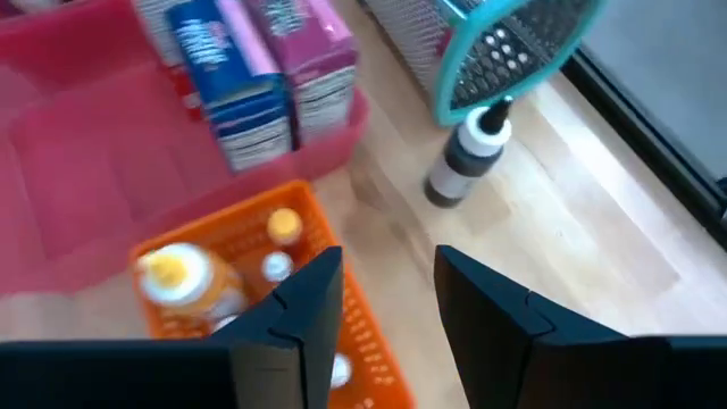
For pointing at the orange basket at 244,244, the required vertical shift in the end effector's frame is down.
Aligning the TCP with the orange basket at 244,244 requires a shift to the left.
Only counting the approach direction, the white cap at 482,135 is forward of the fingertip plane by 0.120 m.
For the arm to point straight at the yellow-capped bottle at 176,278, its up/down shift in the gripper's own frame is 0.034 m down.
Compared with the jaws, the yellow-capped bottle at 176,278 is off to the left.
